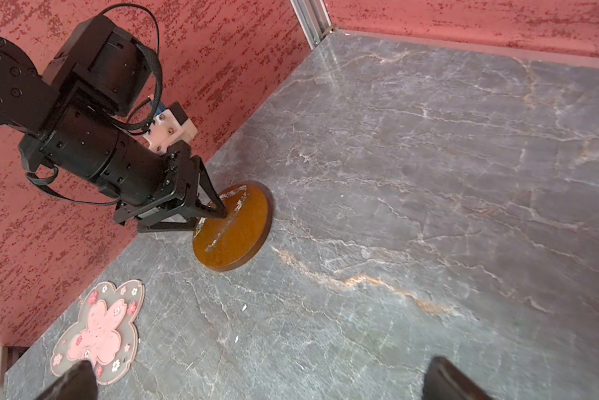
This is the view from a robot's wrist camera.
The remaining forward travel before the fingers are even with the brown disc at pixel column 229, row 240 is 26 centimeters.
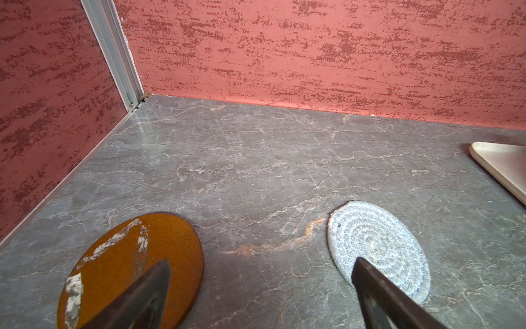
The remaining forward travel before the fingers are even with the wooden disc at pixel column 152, row 238 is 7 centimeters.
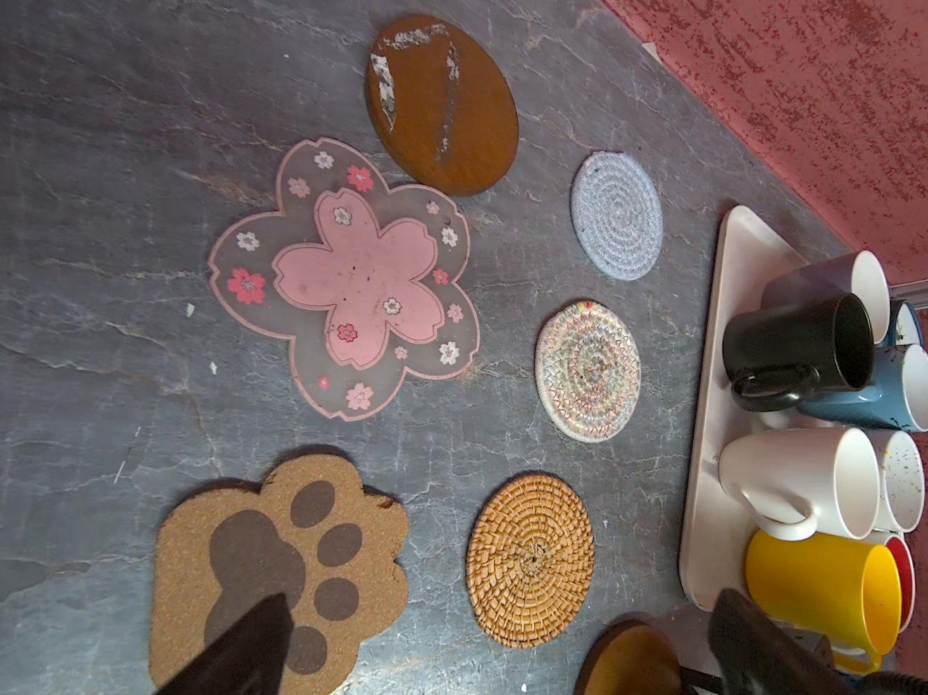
The remaining forward travel before the fingers are even with the plain white mug at pixel column 802, row 477 is 21 centimeters.
